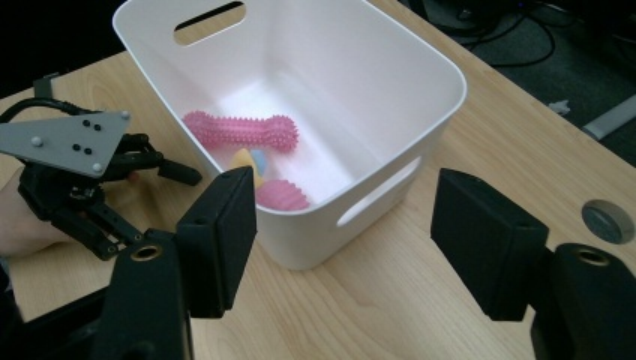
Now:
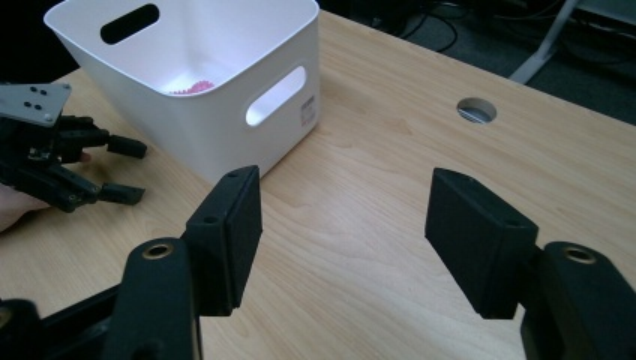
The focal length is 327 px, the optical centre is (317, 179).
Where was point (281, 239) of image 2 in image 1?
[337, 345]
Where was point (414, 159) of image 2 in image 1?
hidden
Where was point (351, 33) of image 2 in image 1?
[461, 68]
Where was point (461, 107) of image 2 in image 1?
[585, 208]
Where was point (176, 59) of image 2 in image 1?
[252, 64]
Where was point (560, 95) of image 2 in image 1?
out of view
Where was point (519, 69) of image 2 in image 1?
[618, 108]
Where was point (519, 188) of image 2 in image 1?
out of view
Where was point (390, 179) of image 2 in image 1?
hidden
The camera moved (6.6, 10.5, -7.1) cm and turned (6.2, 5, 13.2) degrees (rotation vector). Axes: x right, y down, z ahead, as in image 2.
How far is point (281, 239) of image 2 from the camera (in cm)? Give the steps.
Same point in image 1: (337, 345)
Lens distortion: small
Corrected for the turn = (337, 345) rotated by (-6.2, -5, -13.2) degrees = (353, 384)
Shift in y = 384 - 239 = 145 px
Pixels from centre = 384 - 179 = 205 px
Depth = (focal length · move down - pixels from centre · move ahead) / shift = (327 · 10.5 - 205 · (-7.1)) / 145 = (3433.5 - (-1455.5)) / 145 = 4889 / 145 = 33.7 cm
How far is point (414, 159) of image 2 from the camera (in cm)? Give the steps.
Same point in image 1: hidden, so can't triangulate
Depth ≈ 38.2 cm
